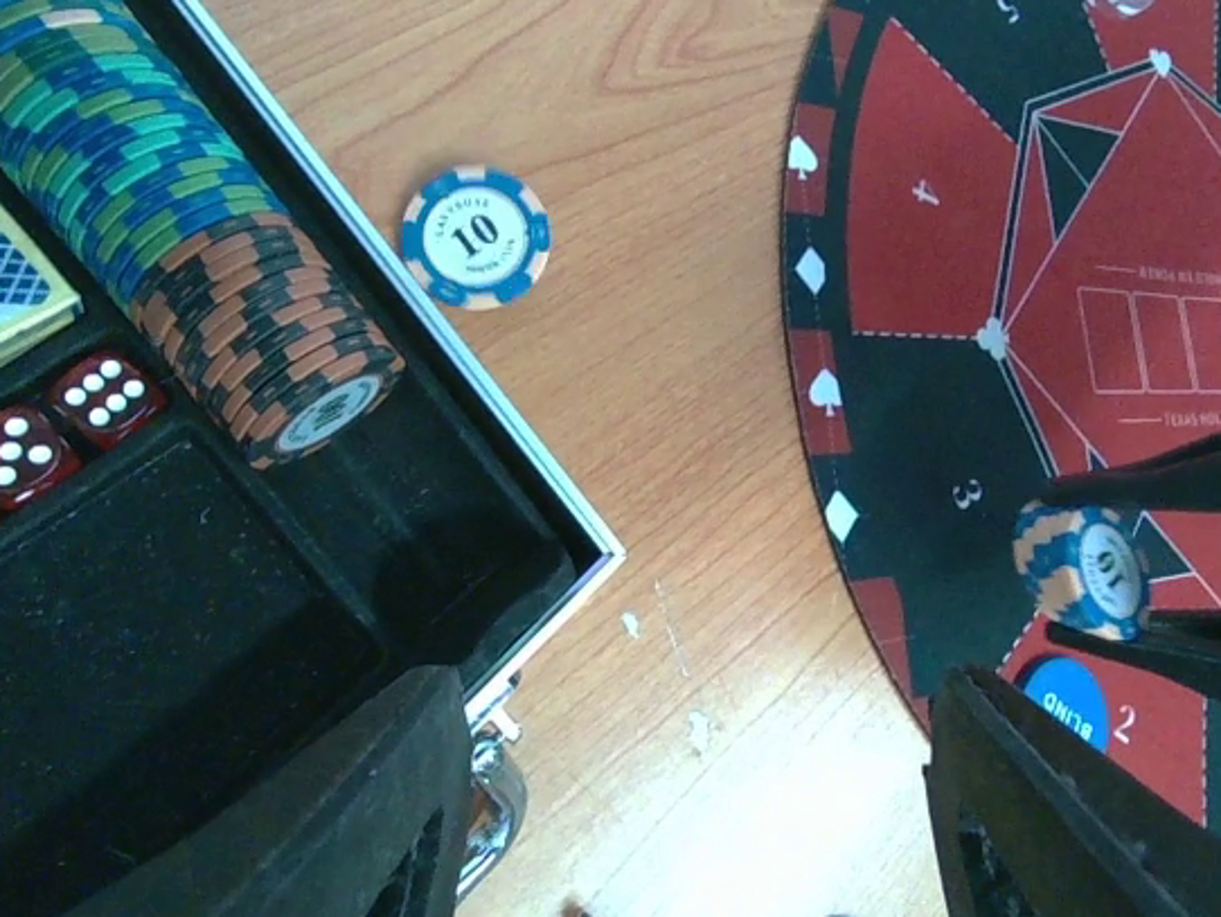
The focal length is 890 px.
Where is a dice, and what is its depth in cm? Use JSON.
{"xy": [102, 397], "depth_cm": 18.1}
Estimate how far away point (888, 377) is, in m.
0.311
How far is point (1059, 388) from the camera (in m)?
0.355
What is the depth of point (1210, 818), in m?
0.355
